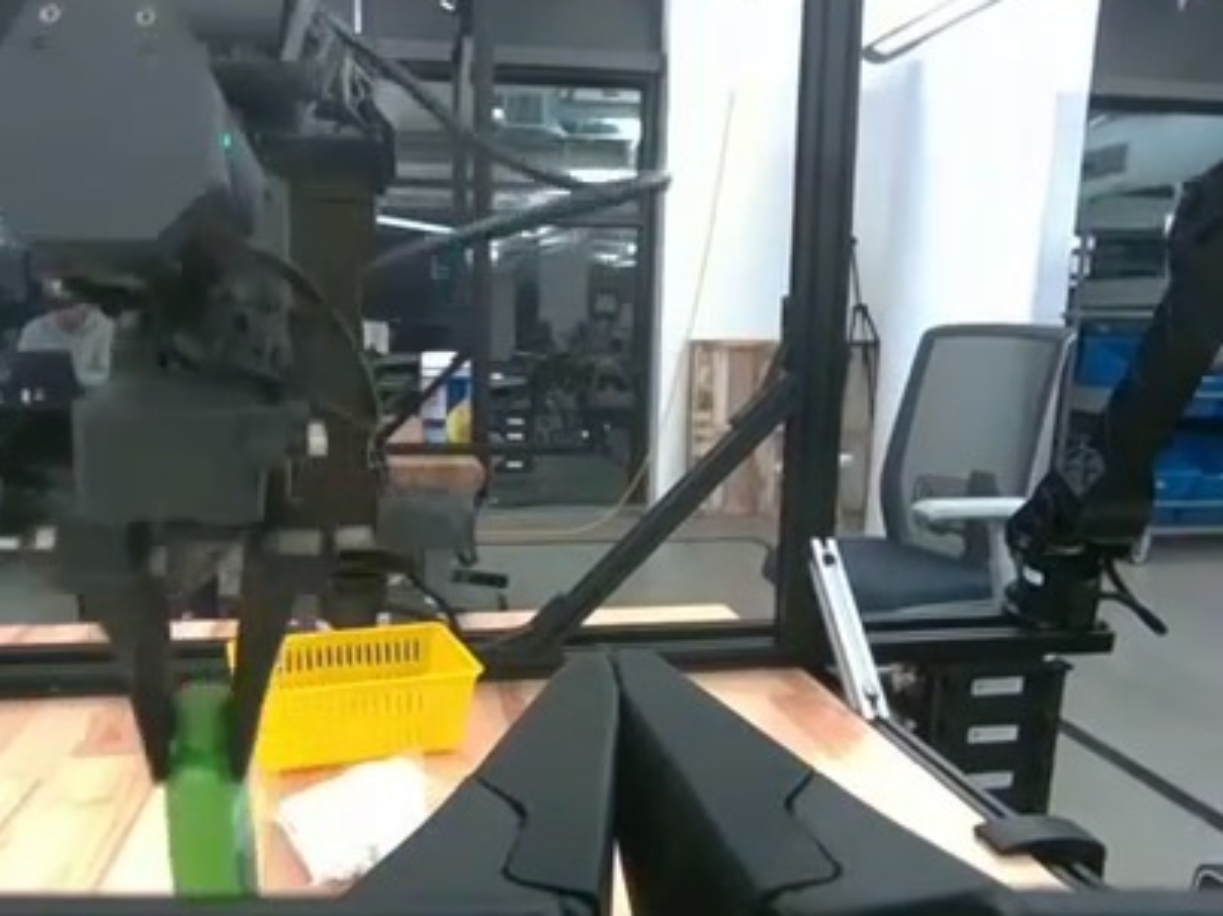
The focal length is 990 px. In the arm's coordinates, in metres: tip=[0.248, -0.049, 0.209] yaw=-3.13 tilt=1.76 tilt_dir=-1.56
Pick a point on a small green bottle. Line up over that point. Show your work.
Small green bottle: pixel (207, 799)
Going straight down, the gripper lands: below the image
Offset right in the image ≈ -0.114 m
Offset up in the image ≈ 0.197 m
Image right, in the arm's axes = (cos(yaw), sin(yaw)) = (cos(-3.13), sin(-3.13)) = (-1.000, -0.012)
Image up, in the arm's axes = (-sin(yaw), cos(yaw)) = (0.012, -1.000)
Move = offset right × image right + offset up × image up = -0.114 × (-1.000, -0.012) + 0.197 × (0.012, -1.000) = (0.116, -0.196) m
Target = tip + move = (0.248, -0.049) + (0.116, -0.196) = (0.364, -0.245) m
Distance to move = √(0.116² + (-0.196)²) = 0.228 m
Lined up before the move (within 0.02 m)? 0.228 ≥ 0.02, so no
